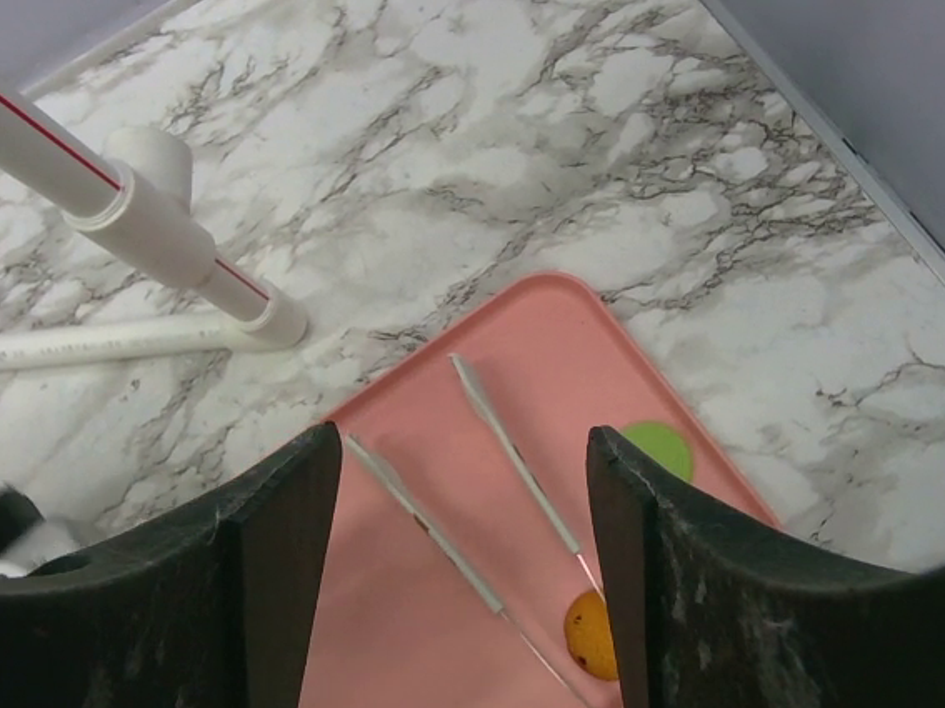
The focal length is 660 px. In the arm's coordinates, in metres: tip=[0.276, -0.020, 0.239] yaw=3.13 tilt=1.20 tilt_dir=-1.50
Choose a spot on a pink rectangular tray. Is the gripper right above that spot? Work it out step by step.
Pink rectangular tray: at (415, 670)
Going straight down, the gripper lands at: (567, 520)
Gap right in the image ~ -0.086 m
Gap up in the image ~ -0.076 m
Image right, in the arm's axes = (cos(yaw), sin(yaw)) = (cos(3.13), sin(3.13)) = (-1.000, 0.012)
Image up, in the arm's axes = (-sin(yaw), cos(yaw)) = (-0.012, -1.000)
Move = gap right * image right + gap up * image up = -0.086 * (-1.000, 0.012) + (-0.076) * (-0.012, -1.000) = (0.087, 0.075) m
New position = tip + move = (0.276, -0.020) + (0.087, 0.075) = (0.363, 0.055) m
Distance to move = sqrt(0.087**2 + 0.075**2) = 0.115 m
Lined up (within 0.02 m)? 0.115 >= 0.02, so no
